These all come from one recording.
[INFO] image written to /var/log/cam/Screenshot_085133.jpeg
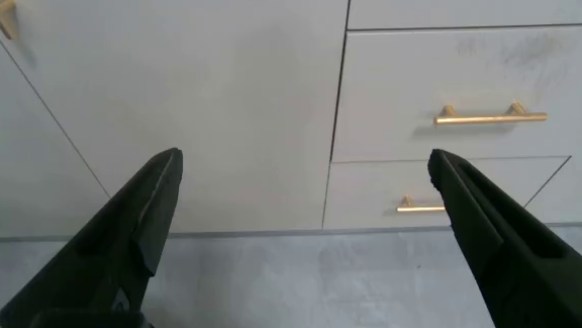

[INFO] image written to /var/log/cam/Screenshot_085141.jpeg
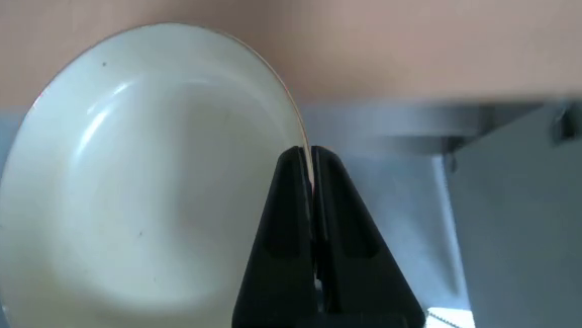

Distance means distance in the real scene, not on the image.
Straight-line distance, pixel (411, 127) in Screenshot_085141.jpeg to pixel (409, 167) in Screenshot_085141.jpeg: three hundred ninety millimetres.
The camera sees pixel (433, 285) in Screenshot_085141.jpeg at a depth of eight hundred nine millimetres.
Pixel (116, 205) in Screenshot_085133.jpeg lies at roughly ninety-nine millimetres from the camera.
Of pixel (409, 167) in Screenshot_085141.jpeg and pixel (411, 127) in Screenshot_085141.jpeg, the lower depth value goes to pixel (411, 127) in Screenshot_085141.jpeg.
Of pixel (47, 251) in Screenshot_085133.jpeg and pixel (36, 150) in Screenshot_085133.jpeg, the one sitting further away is pixel (47, 251) in Screenshot_085133.jpeg.
